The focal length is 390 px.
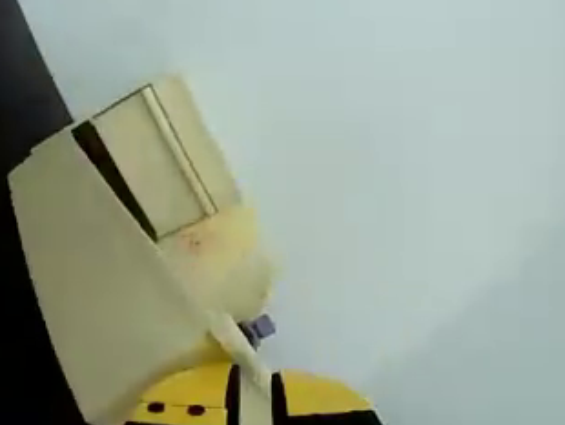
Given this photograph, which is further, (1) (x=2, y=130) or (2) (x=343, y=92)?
(2) (x=343, y=92)

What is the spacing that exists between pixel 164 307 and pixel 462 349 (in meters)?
0.835

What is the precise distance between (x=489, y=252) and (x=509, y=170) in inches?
7.49

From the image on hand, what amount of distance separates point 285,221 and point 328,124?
0.531 ft

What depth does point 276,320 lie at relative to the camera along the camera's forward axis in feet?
2.147

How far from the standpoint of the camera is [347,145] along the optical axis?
58.4cm

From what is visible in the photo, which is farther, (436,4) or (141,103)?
(436,4)

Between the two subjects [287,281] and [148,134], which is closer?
[148,134]

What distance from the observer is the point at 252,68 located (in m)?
0.502

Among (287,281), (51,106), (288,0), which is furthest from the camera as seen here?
(287,281)

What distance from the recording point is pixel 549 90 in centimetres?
70.4

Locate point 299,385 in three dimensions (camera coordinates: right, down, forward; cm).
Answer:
(0.5, 4.7, 9.8)

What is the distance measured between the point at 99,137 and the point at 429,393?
77.7 centimetres

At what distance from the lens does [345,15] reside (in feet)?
1.688

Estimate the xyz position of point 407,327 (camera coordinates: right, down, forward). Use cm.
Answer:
(26.9, 24.7, 77.4)

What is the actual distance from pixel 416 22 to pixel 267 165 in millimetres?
344

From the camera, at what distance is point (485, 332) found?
77.2 cm

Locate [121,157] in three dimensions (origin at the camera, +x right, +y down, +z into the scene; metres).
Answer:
(-0.131, -0.044, 0.292)

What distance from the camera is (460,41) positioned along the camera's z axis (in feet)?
1.933

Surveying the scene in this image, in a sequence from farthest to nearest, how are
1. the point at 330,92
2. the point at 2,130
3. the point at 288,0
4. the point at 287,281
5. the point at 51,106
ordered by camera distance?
the point at 287,281 > the point at 330,92 > the point at 288,0 > the point at 51,106 > the point at 2,130

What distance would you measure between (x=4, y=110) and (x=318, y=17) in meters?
0.428

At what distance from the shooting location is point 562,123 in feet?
2.472

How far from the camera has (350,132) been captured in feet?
1.901
